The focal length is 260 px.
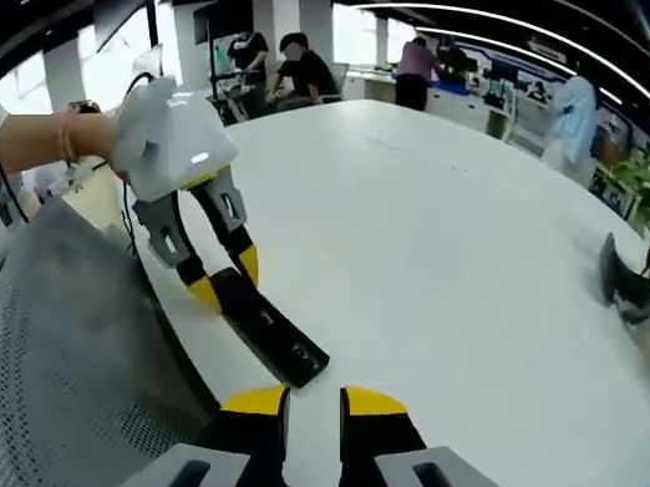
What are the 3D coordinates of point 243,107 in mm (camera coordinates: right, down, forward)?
(-688, -1191, 1986)

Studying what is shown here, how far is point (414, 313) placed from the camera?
247mm

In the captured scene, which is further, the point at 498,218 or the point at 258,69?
the point at 258,69

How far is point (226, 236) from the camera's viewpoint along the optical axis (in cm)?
23.4

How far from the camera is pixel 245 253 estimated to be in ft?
0.820

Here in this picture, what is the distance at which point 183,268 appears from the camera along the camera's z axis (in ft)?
0.693

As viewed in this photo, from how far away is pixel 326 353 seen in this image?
8.47 inches

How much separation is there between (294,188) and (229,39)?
190.8cm

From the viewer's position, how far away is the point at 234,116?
1.989 metres

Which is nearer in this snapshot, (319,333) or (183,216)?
(319,333)

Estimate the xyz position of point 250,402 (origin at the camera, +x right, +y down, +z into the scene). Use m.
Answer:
(-0.028, 0.061, 0.084)

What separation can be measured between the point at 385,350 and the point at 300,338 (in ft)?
0.251

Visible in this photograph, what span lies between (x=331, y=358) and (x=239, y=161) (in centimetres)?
46.7

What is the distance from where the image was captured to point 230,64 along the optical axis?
5.490 feet

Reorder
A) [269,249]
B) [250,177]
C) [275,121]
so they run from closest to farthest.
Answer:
1. [269,249]
2. [250,177]
3. [275,121]

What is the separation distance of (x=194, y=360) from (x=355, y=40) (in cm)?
458.6

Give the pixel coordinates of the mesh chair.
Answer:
(47, 351)

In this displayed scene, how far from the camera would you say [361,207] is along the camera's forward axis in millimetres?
389
